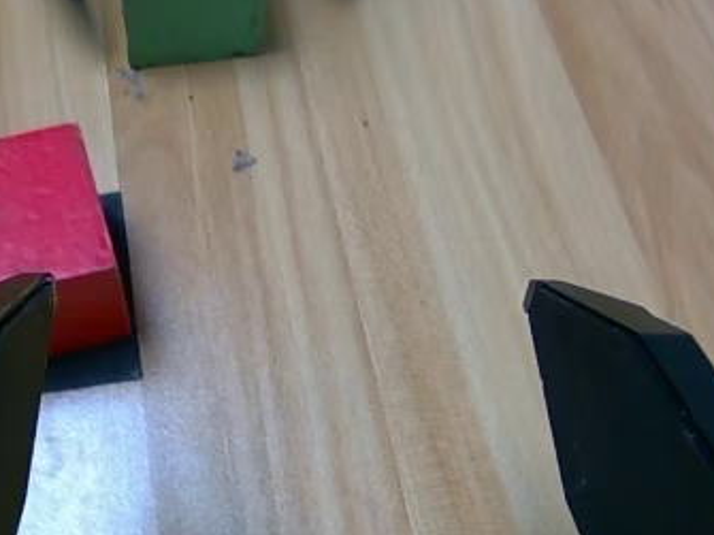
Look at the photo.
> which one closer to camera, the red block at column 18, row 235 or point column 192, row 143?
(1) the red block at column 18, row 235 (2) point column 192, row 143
(1) the red block at column 18, row 235
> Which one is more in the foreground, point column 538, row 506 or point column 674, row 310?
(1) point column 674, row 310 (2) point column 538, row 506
(2) point column 538, row 506
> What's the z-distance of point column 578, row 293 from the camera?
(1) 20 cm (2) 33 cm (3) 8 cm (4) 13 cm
(4) 13 cm
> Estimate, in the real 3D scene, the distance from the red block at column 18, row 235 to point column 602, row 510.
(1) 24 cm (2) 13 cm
(2) 13 cm
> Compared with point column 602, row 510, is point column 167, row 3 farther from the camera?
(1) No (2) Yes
(2) Yes
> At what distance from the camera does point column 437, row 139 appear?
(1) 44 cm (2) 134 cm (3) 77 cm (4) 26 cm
(4) 26 cm
